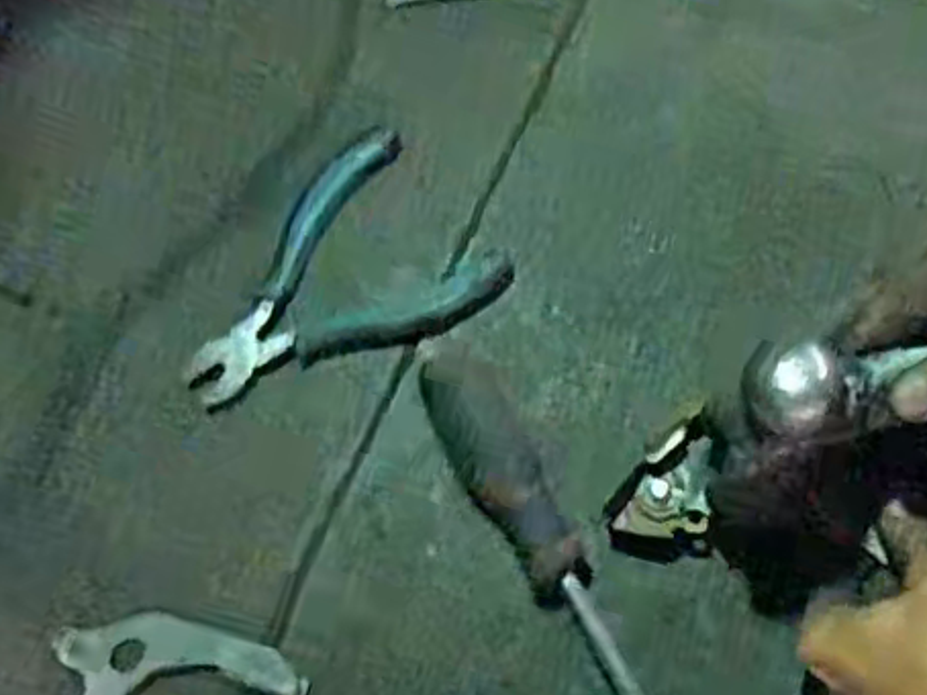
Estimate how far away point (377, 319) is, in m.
0.529
